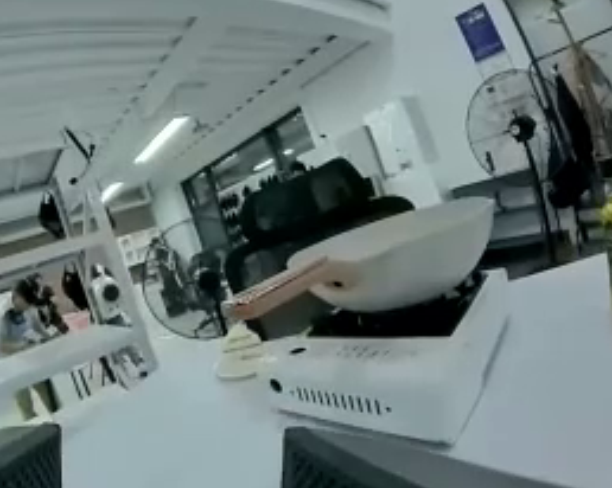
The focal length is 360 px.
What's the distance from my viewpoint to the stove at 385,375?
0.39 m
